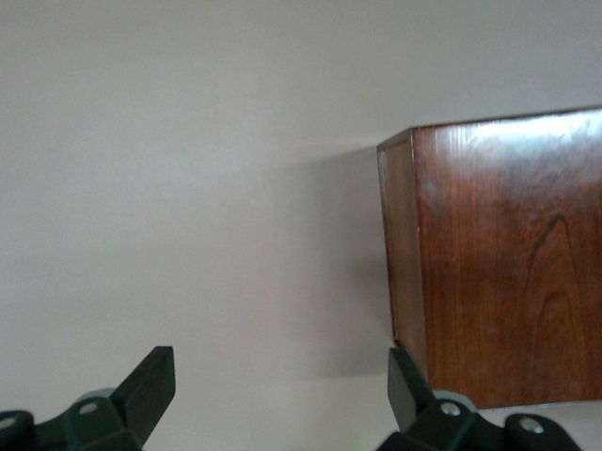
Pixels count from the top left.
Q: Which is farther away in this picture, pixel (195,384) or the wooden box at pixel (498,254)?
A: pixel (195,384)
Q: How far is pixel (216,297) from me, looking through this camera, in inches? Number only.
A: 25.5
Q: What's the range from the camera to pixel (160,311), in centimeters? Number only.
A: 65.2
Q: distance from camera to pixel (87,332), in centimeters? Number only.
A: 66.1
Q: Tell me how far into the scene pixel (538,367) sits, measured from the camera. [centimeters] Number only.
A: 42.7
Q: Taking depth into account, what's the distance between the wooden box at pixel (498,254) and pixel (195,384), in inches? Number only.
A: 21.9
